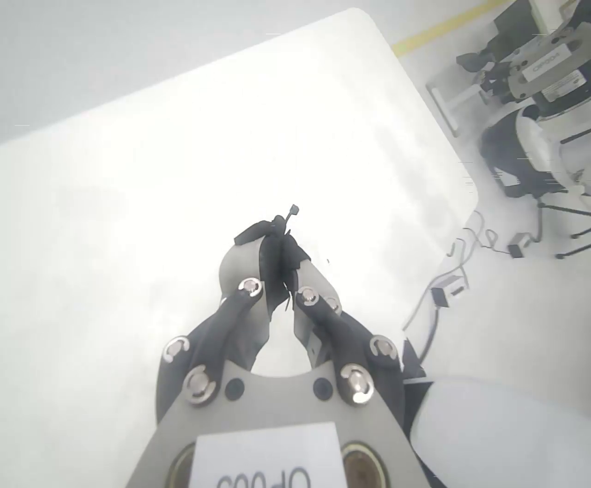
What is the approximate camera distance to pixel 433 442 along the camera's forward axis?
0.326 meters

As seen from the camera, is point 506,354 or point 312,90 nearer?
point 312,90

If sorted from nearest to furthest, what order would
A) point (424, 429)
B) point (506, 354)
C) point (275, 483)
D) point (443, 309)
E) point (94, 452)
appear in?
point (275, 483) < point (94, 452) < point (424, 429) < point (443, 309) < point (506, 354)

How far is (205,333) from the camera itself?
0.076 m

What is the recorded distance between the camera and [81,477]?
0.225 m

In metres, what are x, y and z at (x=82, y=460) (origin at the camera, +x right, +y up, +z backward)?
(-0.223, -0.241, -0.227)

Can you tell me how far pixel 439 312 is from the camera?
142.3cm

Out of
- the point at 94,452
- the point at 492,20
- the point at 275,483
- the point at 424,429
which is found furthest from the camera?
the point at 492,20

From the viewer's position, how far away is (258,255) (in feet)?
0.362

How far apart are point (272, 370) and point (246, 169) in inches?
12.68

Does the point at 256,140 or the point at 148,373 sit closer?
the point at 148,373

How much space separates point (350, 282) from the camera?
0.388 m

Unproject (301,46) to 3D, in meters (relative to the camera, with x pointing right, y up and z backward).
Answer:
(0.035, 0.400, -0.422)

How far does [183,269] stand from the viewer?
0.952ft

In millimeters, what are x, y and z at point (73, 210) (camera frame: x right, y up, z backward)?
(-264, 41, -258)

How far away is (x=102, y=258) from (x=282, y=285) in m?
0.266

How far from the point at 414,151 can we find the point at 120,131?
597 millimetres

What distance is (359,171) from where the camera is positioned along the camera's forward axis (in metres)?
0.436

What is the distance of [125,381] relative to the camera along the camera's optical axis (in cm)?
25.0

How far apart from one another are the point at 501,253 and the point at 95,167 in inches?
103.88

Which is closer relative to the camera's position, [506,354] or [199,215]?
[199,215]

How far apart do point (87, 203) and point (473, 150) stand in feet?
8.518

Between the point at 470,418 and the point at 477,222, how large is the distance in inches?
78.53
